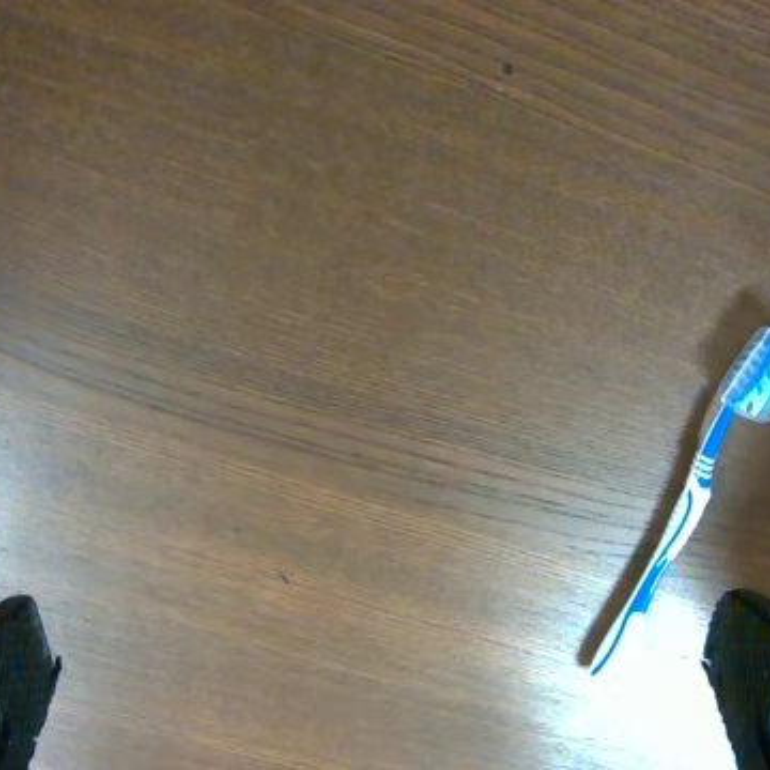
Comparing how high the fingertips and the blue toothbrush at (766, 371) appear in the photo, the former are lower.
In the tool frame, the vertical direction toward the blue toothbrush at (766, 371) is down.
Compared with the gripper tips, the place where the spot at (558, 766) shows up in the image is lower.
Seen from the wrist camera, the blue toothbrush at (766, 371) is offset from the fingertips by 15.3cm right.
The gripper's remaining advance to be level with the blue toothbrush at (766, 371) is 18.1cm.
